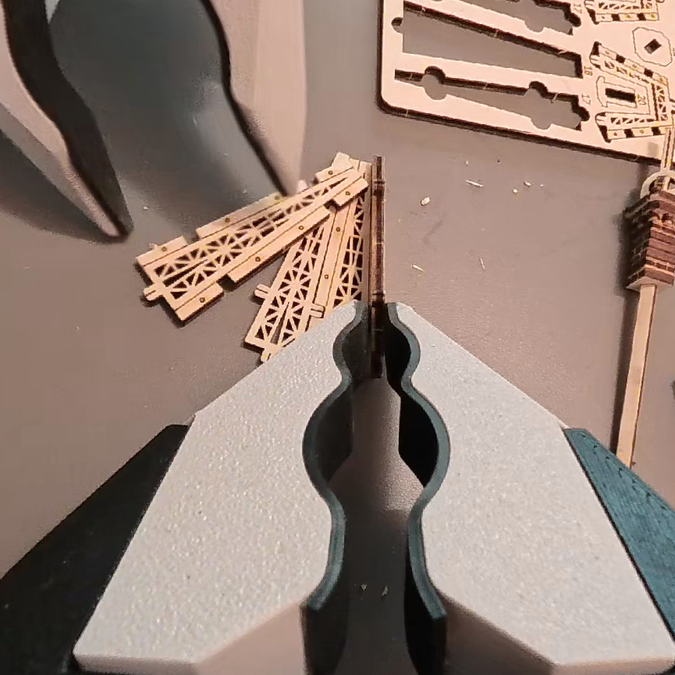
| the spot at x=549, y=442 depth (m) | 0.090 |
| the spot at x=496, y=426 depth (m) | 0.093 |
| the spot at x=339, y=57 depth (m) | 0.185 |
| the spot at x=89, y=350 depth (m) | 0.144 |
